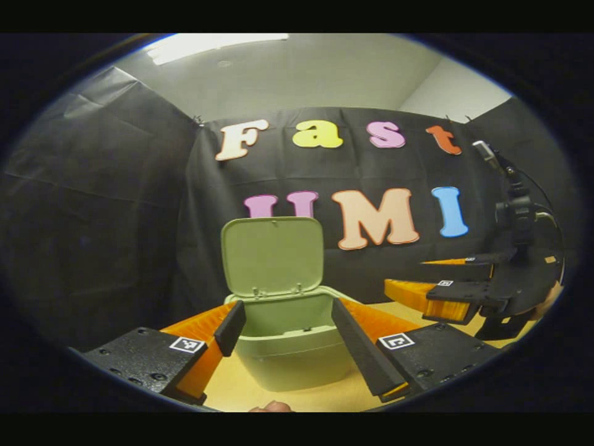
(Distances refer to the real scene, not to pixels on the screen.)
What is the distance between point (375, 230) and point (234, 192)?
0.63 m

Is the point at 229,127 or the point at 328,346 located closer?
the point at 328,346

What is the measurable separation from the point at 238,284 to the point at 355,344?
0.970 ft

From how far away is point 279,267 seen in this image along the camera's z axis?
0.37 meters

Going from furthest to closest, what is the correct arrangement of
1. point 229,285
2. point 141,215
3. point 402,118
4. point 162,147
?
point 402,118, point 162,147, point 141,215, point 229,285

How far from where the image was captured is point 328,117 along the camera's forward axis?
3.030 feet

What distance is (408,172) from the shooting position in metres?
0.76

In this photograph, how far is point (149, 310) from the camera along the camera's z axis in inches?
21.39

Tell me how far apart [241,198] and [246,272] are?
0.56 metres

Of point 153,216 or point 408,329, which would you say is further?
point 153,216

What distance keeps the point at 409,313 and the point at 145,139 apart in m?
1.40

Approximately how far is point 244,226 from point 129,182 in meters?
0.59

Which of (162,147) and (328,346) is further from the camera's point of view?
(162,147)

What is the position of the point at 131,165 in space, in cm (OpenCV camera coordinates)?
(-63.8, -26.1, 52.3)

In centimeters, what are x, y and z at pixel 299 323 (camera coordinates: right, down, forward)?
(0.7, 24.4, 36.7)

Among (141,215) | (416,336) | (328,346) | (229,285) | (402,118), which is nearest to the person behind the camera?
(416,336)

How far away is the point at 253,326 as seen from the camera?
345 millimetres

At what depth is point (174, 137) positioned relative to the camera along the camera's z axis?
0.79 m

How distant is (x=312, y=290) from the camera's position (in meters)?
0.38

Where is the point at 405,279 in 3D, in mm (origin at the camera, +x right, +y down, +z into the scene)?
(484, 278, 737)

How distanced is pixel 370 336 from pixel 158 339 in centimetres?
10.9

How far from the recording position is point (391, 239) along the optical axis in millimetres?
732

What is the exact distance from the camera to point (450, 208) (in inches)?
26.68
